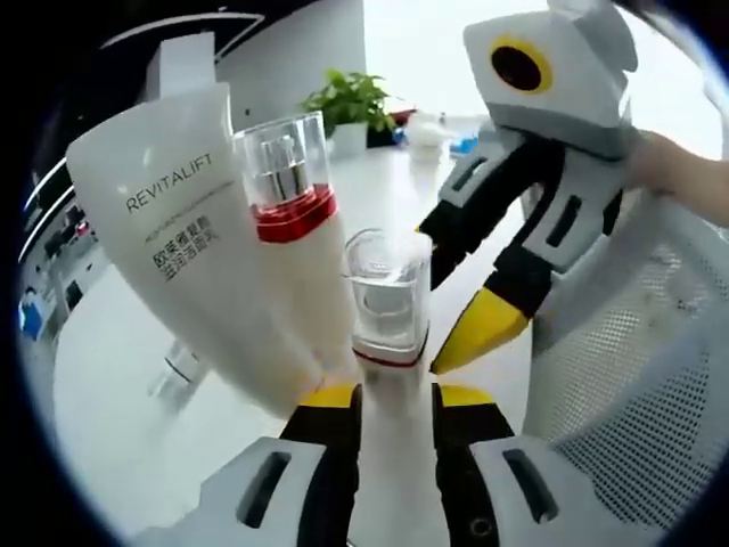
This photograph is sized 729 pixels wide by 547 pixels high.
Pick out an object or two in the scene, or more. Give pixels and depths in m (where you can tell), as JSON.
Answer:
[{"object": "white REVITALIFT tube", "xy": [182, 228]}, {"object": "clear square cap", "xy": [387, 302]}, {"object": "red-collared pump bottle", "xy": [285, 182], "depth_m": 0.082}, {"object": "mesh chair", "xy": [616, 376]}, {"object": "potted plant", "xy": [346, 108], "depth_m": 0.670}]

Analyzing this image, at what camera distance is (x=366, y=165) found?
648 millimetres

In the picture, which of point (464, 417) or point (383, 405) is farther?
point (383, 405)

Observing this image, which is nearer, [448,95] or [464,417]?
[464,417]

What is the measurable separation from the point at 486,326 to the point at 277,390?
93 mm

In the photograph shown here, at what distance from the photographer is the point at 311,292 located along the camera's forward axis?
102 mm

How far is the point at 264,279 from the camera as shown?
0.080 m

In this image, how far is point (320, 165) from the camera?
9.6 cm

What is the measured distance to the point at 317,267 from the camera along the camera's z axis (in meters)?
0.100

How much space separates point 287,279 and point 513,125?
13.2cm

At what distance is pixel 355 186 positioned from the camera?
496mm

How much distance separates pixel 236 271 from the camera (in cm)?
6.7

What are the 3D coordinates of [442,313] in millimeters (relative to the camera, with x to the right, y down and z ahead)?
(47, 29, 209)

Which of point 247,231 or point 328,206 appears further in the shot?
point 328,206

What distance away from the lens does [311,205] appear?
0.092 m

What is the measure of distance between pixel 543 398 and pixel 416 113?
70.8cm

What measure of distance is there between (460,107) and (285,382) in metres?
2.170

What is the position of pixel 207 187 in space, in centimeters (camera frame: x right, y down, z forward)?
(-5.4, -2.8, 5.3)
